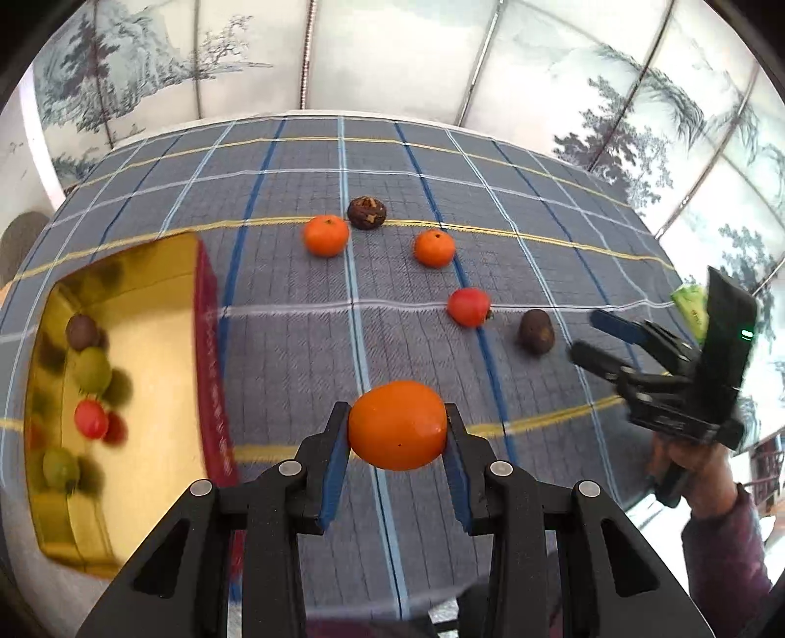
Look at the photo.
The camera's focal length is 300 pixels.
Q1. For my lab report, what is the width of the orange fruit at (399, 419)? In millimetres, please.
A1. approx. 35 mm

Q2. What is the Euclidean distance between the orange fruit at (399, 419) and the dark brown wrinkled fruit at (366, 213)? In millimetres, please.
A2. approx. 228 mm

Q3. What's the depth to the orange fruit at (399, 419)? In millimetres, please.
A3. approx. 97 mm

